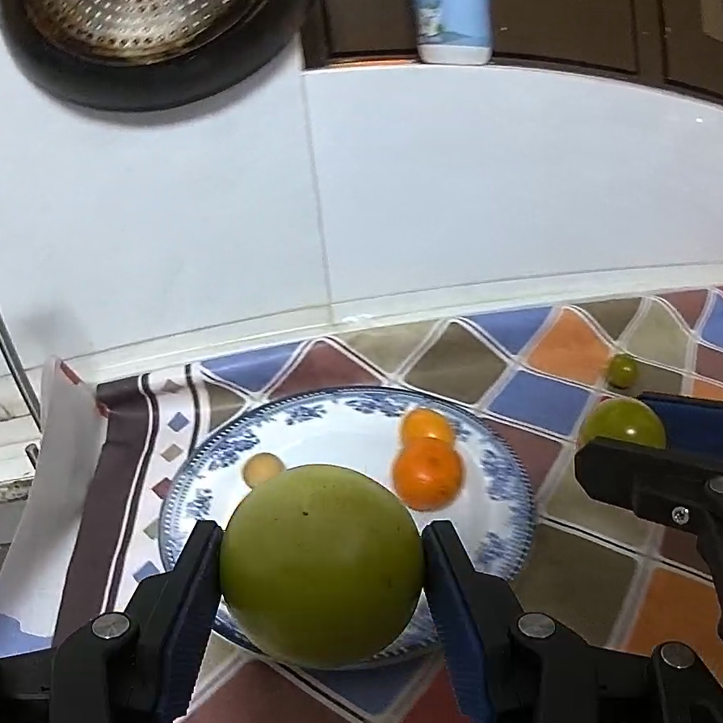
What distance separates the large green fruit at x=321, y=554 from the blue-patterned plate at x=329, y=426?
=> approx. 0.252 m
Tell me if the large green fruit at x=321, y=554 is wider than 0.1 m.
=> no
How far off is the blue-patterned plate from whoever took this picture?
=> approx. 0.348 m
